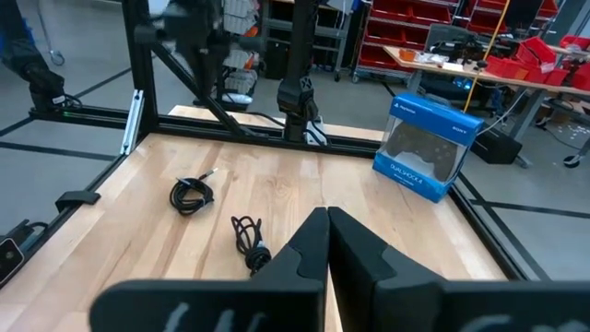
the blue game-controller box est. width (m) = 0.17
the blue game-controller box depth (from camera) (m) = 0.60
